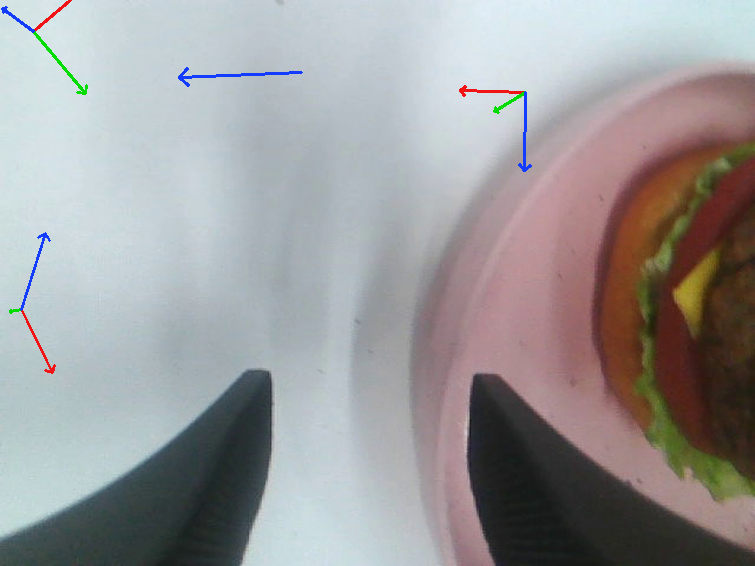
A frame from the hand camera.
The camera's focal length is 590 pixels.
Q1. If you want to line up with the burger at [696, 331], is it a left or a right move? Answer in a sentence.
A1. The lateral correction needed for the burger at [696, 331] is to the right.

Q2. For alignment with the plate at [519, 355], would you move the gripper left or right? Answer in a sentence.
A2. The plate at [519, 355] lies to the gripper's right.

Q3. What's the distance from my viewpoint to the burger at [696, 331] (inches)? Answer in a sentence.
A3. The camera's distance to the burger at [696, 331] comes out to 6.4 inches.

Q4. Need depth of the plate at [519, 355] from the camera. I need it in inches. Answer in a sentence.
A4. Seen from the camera, the plate at [519, 355] lies at a depth of 7.2 inches.

